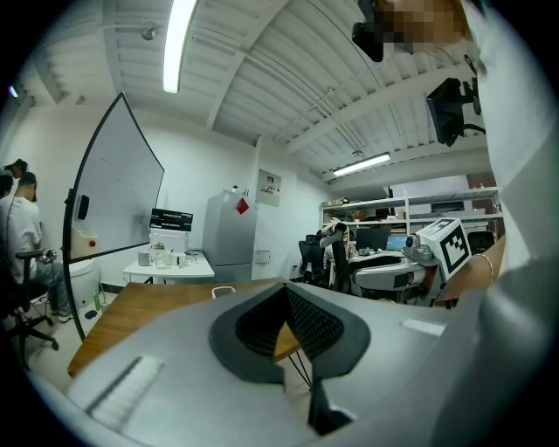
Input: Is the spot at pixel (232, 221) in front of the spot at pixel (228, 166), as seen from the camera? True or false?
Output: True.
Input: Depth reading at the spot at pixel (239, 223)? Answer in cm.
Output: 155cm.
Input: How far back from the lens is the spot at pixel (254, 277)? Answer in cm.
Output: 203cm.
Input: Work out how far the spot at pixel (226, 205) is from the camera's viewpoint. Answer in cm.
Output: 142cm.
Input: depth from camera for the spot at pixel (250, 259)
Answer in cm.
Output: 165cm.
